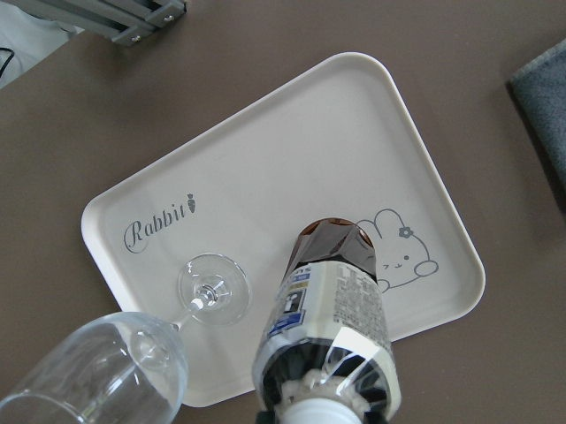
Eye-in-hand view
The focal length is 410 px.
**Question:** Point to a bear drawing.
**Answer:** (397,252)

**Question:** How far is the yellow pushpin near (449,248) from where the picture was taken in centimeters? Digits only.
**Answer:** Not in this picture

